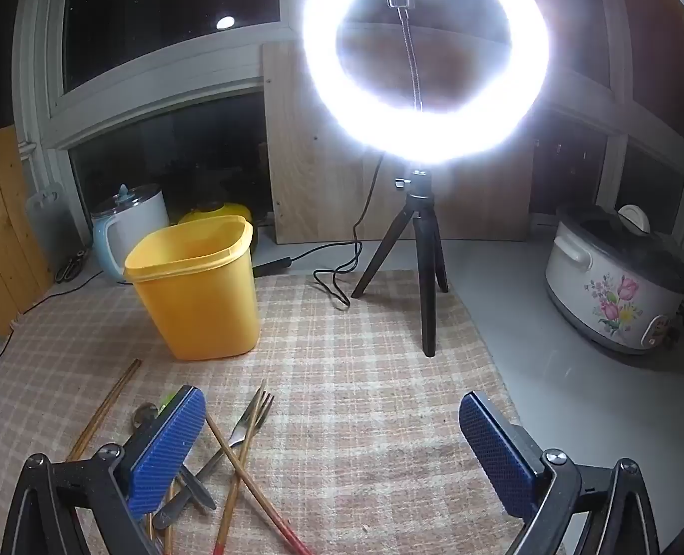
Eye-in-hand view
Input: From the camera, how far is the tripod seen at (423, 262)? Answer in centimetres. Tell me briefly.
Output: The tripod seen at (423, 262) sits 33.4 centimetres from the camera.
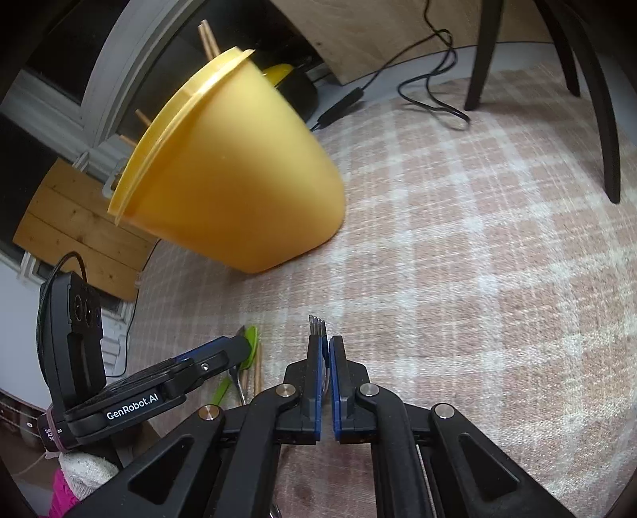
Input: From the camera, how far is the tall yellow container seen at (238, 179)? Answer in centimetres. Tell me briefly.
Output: The tall yellow container seen at (238, 179) sits 11.9 centimetres from the camera.
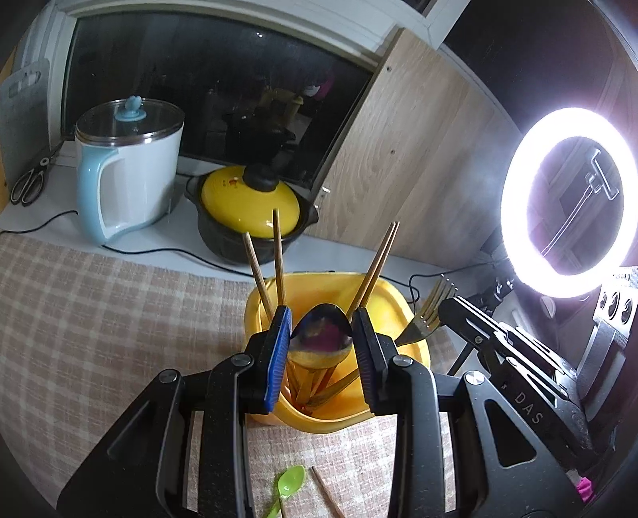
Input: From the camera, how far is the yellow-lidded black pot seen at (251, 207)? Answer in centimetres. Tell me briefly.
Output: The yellow-lidded black pot seen at (251, 207) sits 29.2 centimetres from the camera.
